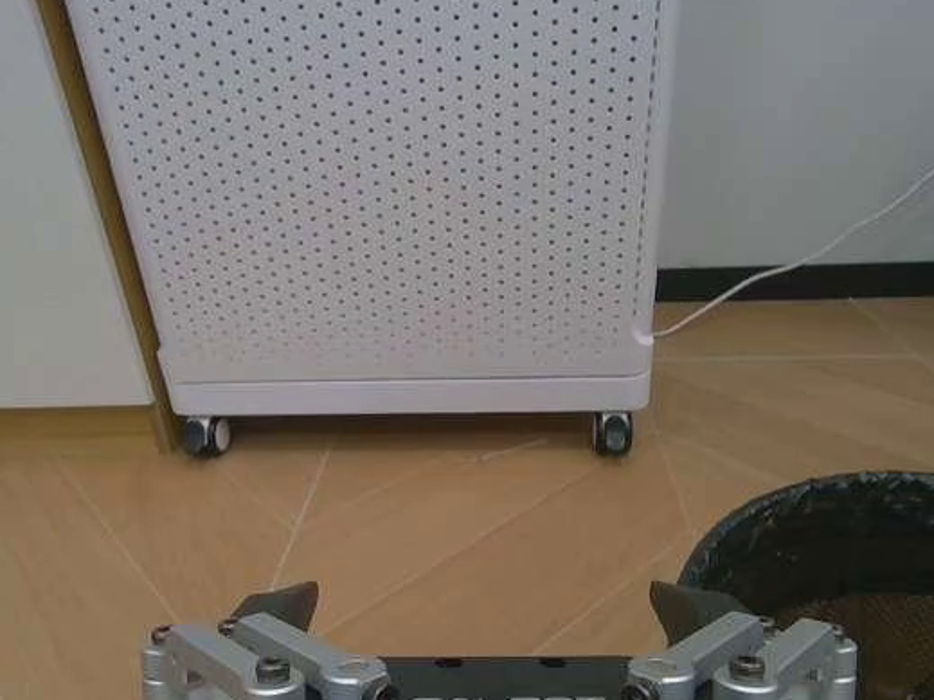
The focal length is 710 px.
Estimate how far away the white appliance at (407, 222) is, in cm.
69.5
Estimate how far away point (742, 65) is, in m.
1.02
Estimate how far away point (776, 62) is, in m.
1.01
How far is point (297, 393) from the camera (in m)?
0.78
